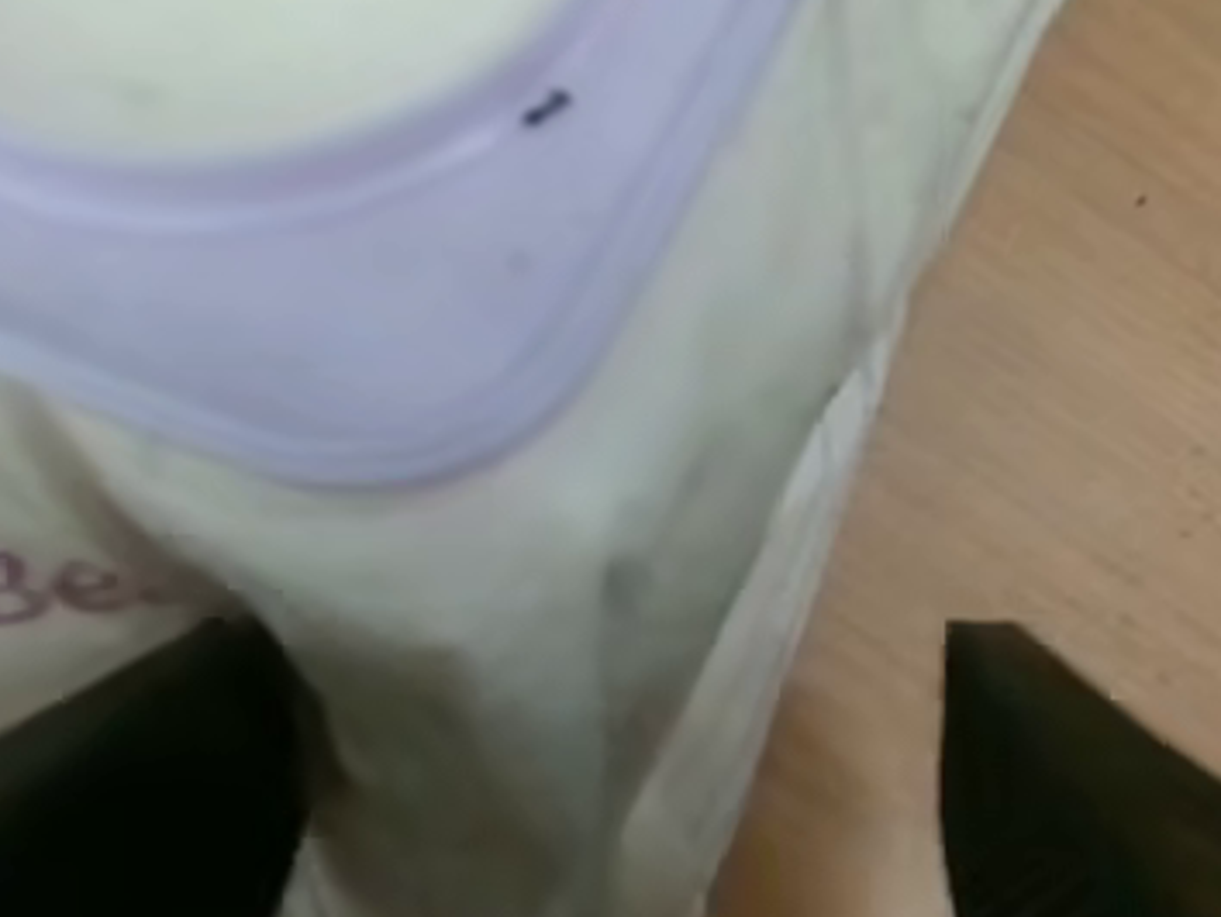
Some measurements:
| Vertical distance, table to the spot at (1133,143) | 0 mm |
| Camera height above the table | 142 mm |
